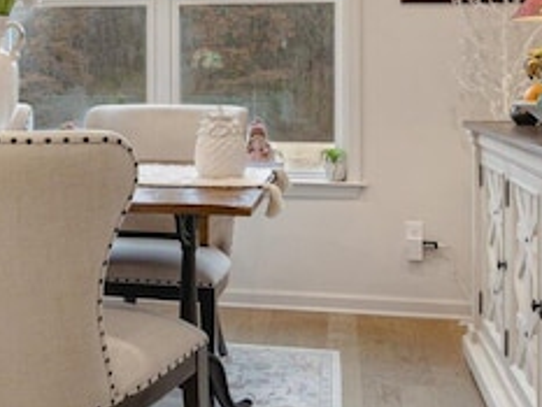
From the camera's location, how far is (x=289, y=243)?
359cm

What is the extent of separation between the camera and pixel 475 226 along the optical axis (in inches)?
113

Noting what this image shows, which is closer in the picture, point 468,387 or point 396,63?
point 468,387

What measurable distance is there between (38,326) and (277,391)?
55.3 inches

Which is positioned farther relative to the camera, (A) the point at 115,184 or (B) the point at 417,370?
(B) the point at 417,370

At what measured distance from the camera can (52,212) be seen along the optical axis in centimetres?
136

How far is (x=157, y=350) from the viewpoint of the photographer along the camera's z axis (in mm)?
1725

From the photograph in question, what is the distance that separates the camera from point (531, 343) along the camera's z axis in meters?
2.13

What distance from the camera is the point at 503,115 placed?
3.31 m

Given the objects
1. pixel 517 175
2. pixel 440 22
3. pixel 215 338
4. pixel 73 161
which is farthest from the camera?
pixel 440 22

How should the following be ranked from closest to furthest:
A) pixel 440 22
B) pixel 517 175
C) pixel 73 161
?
pixel 73 161 → pixel 517 175 → pixel 440 22

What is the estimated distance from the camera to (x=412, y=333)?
3352mm

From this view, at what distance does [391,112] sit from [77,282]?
7.61 ft

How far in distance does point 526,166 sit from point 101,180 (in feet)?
4.09

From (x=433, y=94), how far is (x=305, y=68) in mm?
615

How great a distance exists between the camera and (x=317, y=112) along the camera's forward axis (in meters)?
3.58

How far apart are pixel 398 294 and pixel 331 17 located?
135 cm

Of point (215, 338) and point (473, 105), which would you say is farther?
point (473, 105)

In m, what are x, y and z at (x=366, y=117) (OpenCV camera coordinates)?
(0.45, -0.42, 3.48)

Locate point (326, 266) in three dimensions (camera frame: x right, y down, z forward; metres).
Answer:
(0.26, 0.28, 3.60)

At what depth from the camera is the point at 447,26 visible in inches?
133

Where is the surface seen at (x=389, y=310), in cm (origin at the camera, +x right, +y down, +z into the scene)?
(54, 48, 359)

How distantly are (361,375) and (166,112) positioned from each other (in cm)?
122
